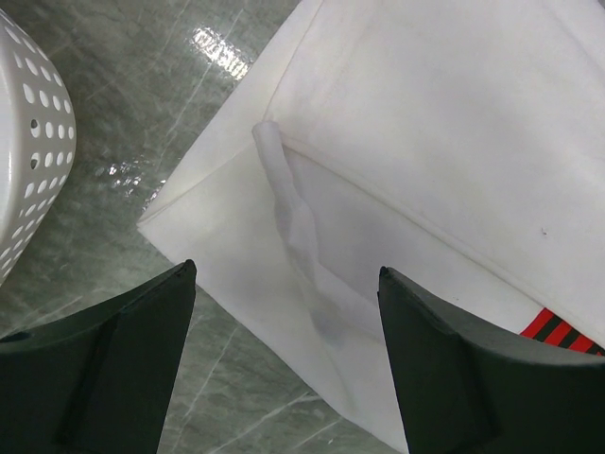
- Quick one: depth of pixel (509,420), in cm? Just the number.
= 6.0
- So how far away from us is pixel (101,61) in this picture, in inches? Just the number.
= 6.9
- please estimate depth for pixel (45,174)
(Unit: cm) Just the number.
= 14.6
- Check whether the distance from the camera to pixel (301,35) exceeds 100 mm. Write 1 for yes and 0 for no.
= 1
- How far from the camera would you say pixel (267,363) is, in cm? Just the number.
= 22.2
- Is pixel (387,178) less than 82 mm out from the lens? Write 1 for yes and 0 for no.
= 0
